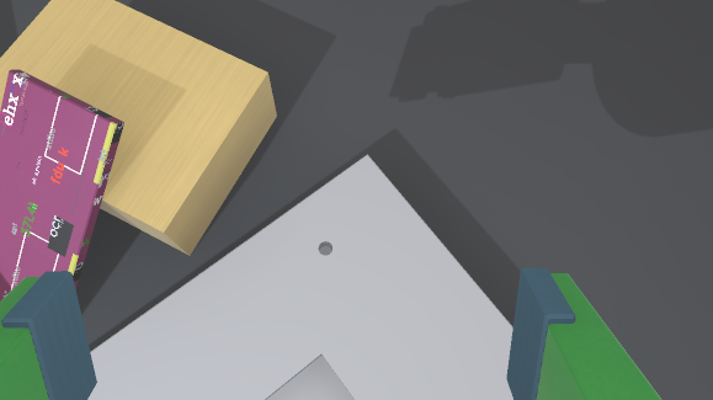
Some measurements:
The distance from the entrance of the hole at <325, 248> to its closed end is 0.008 metres.
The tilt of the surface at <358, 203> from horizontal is 0°.
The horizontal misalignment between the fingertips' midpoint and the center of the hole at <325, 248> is 0.039 metres.
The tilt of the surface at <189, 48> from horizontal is 0°.
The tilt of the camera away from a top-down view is 18°.
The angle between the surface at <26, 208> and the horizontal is 37°.
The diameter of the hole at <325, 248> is 0.006 metres.
